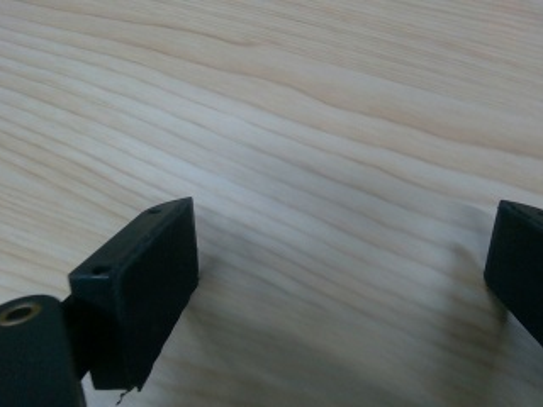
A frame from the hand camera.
1. What's the distance between the spot at (12,234) and the spot at (486,194)?
(A) 0.074 m
(B) 0.038 m
(C) 0.142 m
(D) 0.020 m
C
2. What's the distance between the spot at (380,144) and the spot at (182,51)?
(A) 0.186 m
(B) 0.086 m
B
3. What's the distance between the spot at (358,301) and the spot at (501,307)?
(A) 0.055 m
(B) 0.119 m
(C) 0.038 m
(D) 0.081 m
C
4. Is the camera closer to the spot at (501,307) than to the spot at (182,51)?
(A) Yes
(B) No
A
